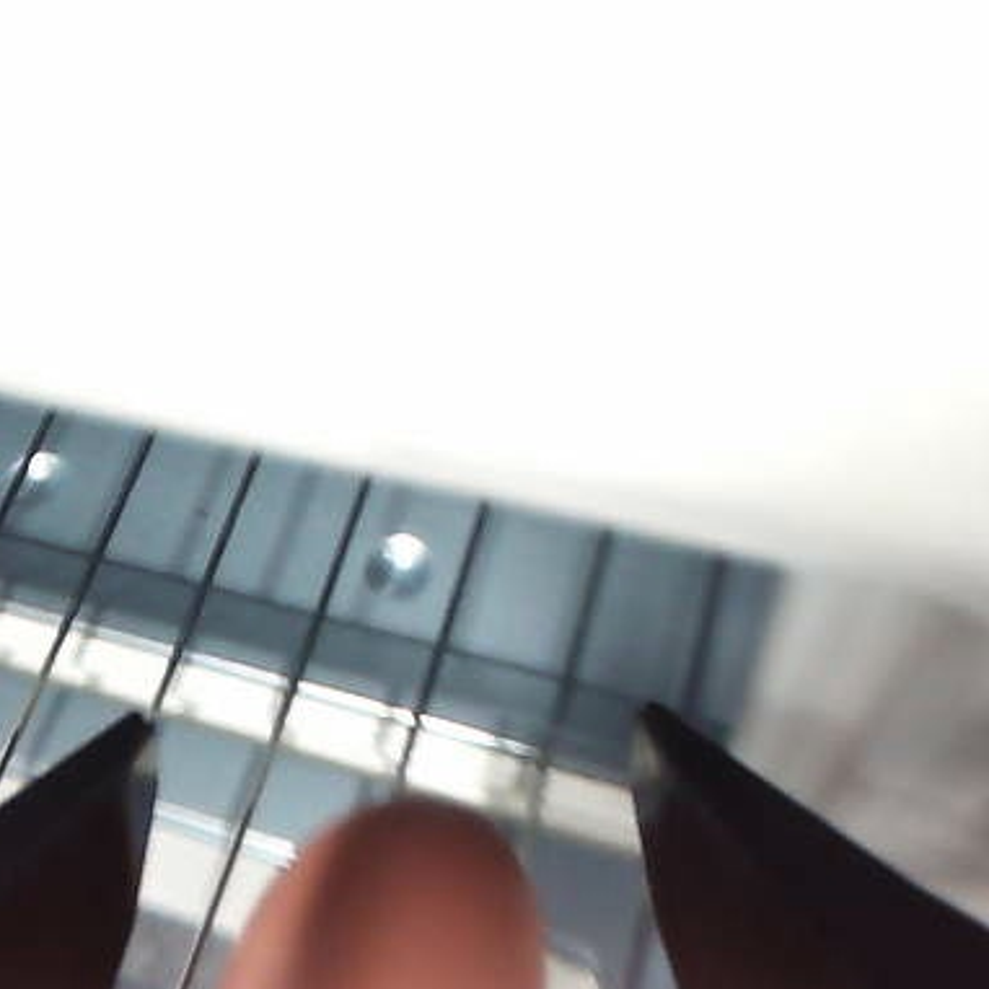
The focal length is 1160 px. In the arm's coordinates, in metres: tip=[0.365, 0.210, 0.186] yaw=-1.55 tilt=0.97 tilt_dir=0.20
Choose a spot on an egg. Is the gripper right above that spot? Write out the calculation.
Egg: pixel (337, 943)
Going straight down, the gripper lands at: (400, 747)
Gap right in the image ≈ -0.003 m
Gap up in the image ≈ -0.021 m
Image right, in the arm's axes = (cos(yaw), sin(yaw)) = (cos(-1.55), sin(-1.55)) = (0.021, -1.000)
Image up, in the arm's axes = (-sin(yaw), cos(yaw)) = (1.000, 0.021)
Move = gap right × image right + gap up × image up = -0.003 × (0.021, -1.000) + (-0.021) × (1.000, 0.021) = (-0.021, 0.003) m
Goal = tip + move = (0.365, 0.210) + (-0.021, 0.003) = (0.344, 0.213) m
Length of the move = √((-0.021)² + 0.003²) = 0.021 m
Lined up (within 0.02 m)? 0.021 ≥ 0.02, so no
